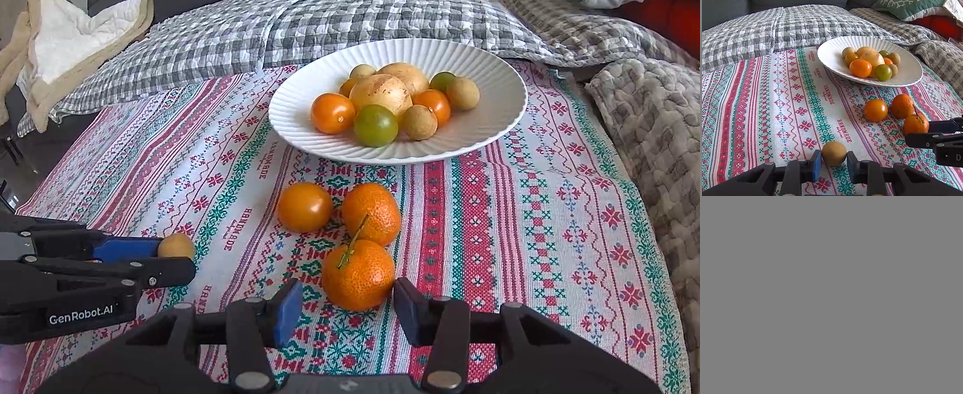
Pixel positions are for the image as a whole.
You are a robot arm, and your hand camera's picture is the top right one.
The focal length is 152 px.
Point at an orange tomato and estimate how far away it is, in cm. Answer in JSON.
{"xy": [875, 110], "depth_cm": 20.3}
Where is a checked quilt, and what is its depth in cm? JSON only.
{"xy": [757, 33], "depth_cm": 30.8}
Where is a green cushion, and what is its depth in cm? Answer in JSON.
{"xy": [909, 2], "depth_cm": 39.6}
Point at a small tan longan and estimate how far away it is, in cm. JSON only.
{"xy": [834, 153], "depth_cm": 14.6}
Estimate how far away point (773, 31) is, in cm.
31.7
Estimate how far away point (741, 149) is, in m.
0.170
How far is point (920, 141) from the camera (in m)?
0.149
